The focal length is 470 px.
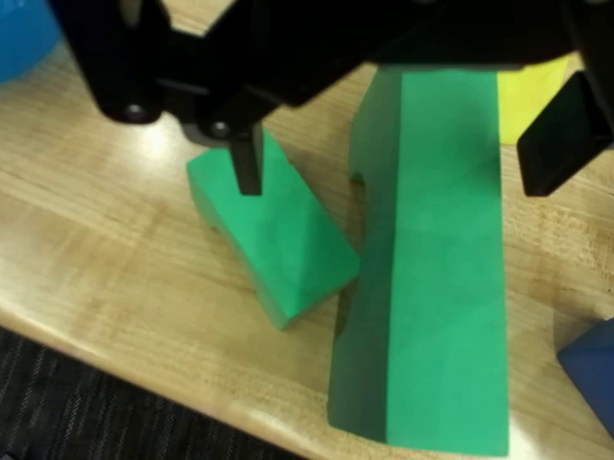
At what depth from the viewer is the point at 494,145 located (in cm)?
18.0

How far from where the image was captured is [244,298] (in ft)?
0.781

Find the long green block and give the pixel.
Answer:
(447,268)

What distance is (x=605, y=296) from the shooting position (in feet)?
0.832

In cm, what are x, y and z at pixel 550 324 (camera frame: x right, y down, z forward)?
(12.5, 4.8, 24.5)

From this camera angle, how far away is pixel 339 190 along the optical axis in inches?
10.29

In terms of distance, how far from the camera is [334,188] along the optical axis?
0.859 ft

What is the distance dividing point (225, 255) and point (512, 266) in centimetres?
15.2

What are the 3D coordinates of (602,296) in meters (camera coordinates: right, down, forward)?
(0.156, 0.035, 0.253)

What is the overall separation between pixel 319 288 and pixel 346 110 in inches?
4.91

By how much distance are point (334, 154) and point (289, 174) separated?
0.062m

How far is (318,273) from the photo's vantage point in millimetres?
202

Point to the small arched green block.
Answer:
[288, 236]

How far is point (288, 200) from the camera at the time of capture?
0.211 m

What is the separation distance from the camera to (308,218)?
210mm

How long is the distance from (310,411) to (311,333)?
0.118 ft
